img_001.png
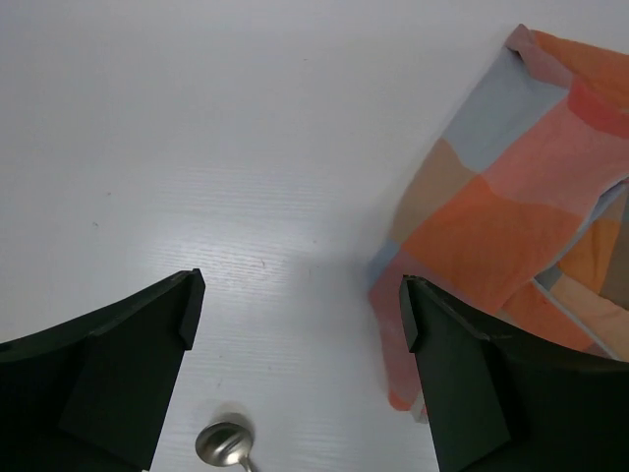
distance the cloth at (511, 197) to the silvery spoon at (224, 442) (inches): 13
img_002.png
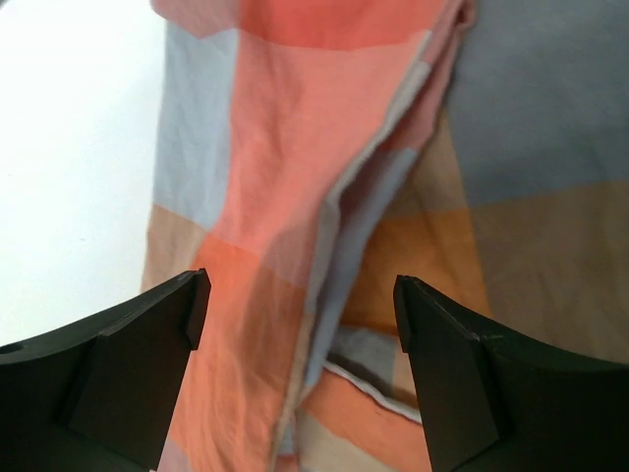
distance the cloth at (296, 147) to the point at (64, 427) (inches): 6
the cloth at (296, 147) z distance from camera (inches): 7
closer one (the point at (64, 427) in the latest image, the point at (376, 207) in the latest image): point at (64, 427) in the latest image
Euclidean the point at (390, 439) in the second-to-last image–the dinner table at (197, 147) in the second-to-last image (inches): 13
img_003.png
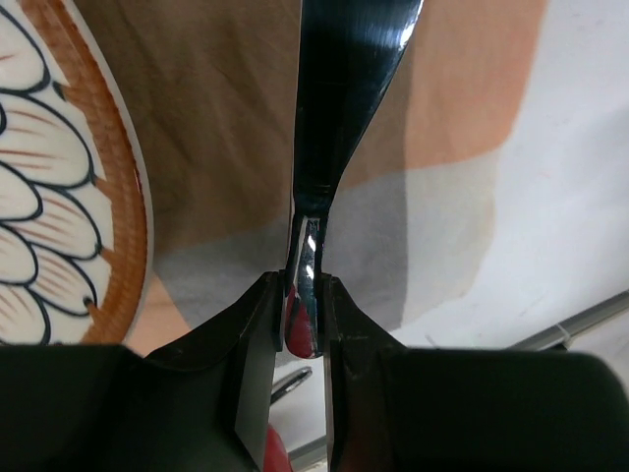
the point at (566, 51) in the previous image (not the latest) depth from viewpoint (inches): 6
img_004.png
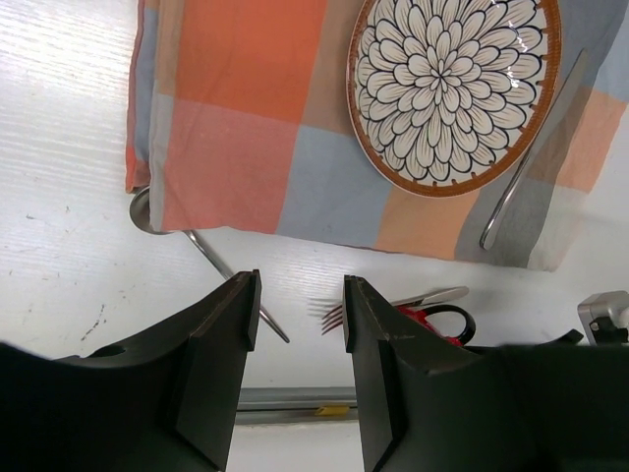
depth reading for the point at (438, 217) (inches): 16
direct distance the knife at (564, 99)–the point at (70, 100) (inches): 18
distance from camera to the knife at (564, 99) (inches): 16
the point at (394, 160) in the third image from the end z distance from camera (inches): 6
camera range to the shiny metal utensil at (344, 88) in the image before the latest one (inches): 4
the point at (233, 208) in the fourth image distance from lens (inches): 13
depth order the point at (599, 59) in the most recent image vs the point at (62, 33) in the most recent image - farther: point at (599, 59) in the most recent image
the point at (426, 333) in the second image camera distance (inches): 5
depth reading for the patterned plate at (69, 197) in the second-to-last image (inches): 4
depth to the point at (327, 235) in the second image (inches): 6
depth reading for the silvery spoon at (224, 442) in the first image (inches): 13
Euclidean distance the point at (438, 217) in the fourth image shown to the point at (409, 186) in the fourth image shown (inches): 3
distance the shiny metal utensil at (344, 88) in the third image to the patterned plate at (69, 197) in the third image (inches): 3
